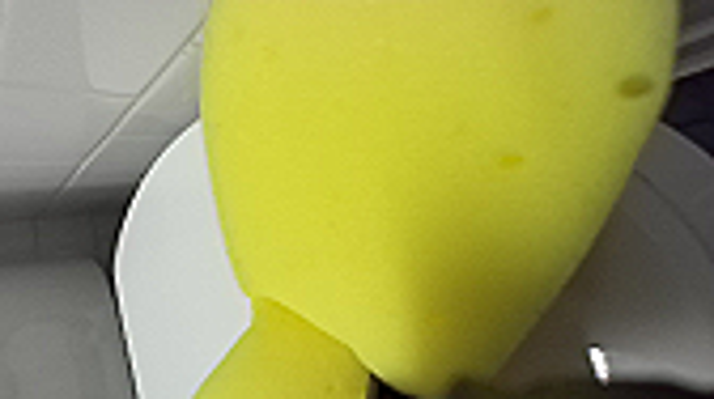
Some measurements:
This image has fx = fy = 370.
Does the spot at pixel column 44, row 299 fall at a range of less than 90cm from the camera?
Answer:
Yes
What is the distance between the camera and the spot at pixel column 74, row 337? Tell me briefly.
Answer:
About 46.2cm.
How far from the spot at pixel column 44, row 299 is the spot at pixel column 91, row 379? Tell me briefly.
Answer:
Around 11.7cm.
How far is the spot at pixel column 61, row 379 from where the picture was taken? Tell me briefly.
Answer:
Approximately 44.2cm.
